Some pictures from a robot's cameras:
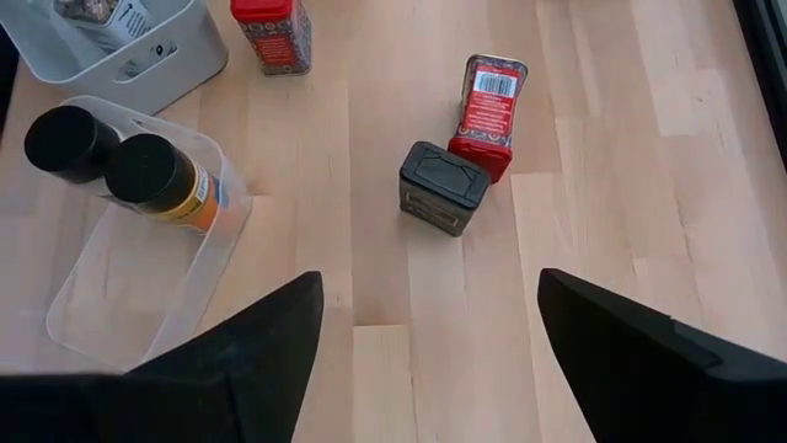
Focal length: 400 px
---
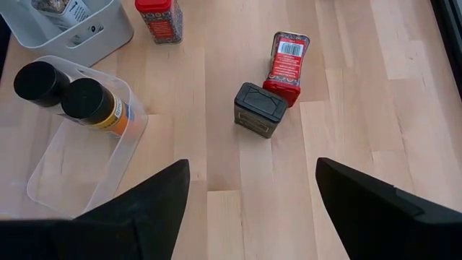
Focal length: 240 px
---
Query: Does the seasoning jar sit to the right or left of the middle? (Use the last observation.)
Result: Left.
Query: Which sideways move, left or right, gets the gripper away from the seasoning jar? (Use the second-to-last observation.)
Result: Right.
